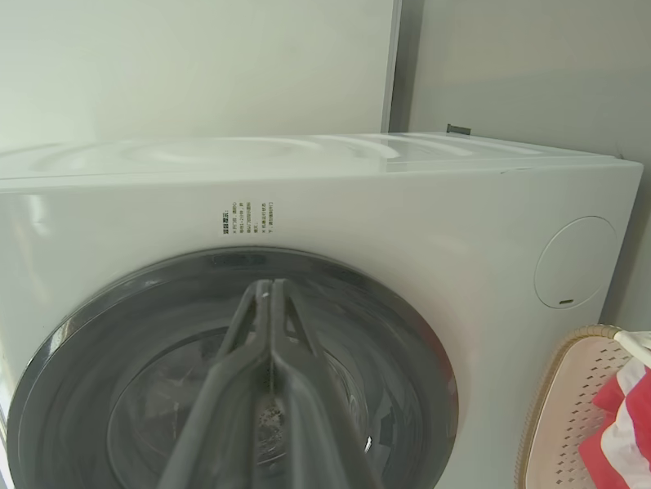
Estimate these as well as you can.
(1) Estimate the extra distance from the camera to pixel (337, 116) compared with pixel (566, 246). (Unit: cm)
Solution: 49.2 centimetres.
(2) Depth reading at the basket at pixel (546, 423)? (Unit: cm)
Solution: 45.2 centimetres.
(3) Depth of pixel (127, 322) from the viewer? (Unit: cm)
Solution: 36.4 centimetres.
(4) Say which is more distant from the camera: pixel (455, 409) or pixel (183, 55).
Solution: Pixel (183, 55).
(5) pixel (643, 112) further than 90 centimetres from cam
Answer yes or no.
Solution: No.
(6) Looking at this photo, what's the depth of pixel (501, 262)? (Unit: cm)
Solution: 45.0 centimetres.
